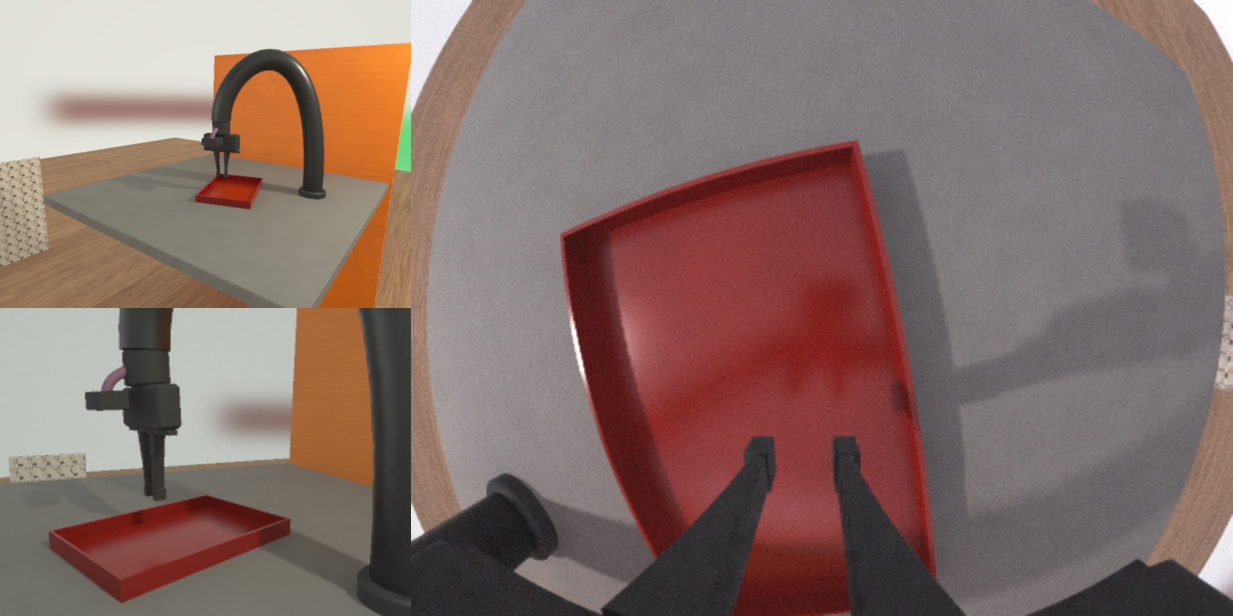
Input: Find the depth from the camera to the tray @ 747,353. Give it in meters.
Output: Approximately 0.17 metres.
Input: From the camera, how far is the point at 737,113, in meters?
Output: Close to 0.17 metres.
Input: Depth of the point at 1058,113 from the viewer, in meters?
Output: Roughly 0.16 metres from the viewpoint.
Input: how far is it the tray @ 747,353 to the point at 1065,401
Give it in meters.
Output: They're about 0.20 metres apart.
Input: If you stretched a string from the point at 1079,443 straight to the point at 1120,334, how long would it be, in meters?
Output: Around 0.08 metres.
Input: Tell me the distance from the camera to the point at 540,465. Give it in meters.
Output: Roughly 0.18 metres from the viewpoint.
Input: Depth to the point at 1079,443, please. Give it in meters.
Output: It's 0.17 metres away.
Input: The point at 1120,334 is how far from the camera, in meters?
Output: Maybe 0.17 metres.
